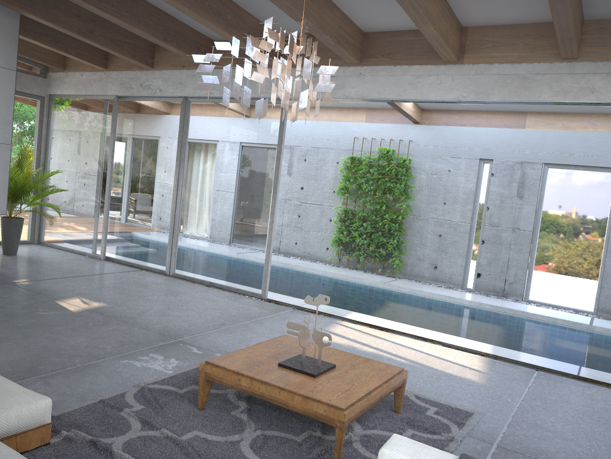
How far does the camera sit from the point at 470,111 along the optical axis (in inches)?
394

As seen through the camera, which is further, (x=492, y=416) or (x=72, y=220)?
(x=72, y=220)

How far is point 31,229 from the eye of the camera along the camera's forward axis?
9.68 metres

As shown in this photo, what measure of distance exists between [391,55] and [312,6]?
1291mm

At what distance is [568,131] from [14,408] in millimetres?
9119

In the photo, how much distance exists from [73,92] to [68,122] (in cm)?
54

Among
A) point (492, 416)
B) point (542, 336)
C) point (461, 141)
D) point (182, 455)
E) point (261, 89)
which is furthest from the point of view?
point (461, 141)

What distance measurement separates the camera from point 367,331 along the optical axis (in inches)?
244

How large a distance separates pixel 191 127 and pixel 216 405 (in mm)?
5216

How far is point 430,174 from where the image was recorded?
10.3m

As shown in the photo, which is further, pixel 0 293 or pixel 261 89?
pixel 0 293

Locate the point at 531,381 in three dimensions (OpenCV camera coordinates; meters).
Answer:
(2.18, 1.46, 5.12)

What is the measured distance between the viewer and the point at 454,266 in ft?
33.1

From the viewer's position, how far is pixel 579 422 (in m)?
4.17

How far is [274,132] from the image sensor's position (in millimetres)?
7212

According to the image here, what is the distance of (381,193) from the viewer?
35.2 ft

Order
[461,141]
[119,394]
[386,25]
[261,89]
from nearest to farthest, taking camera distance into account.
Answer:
[261,89] < [119,394] < [386,25] < [461,141]

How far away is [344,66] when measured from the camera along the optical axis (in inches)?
255

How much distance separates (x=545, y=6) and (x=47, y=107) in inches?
328

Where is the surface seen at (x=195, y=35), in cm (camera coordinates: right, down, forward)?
(-150, -263, 720)

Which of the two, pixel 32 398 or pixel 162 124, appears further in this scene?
pixel 162 124

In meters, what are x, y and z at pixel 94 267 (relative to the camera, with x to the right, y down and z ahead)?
(-3.26, 0.59, 8.19)

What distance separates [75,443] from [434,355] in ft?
12.2
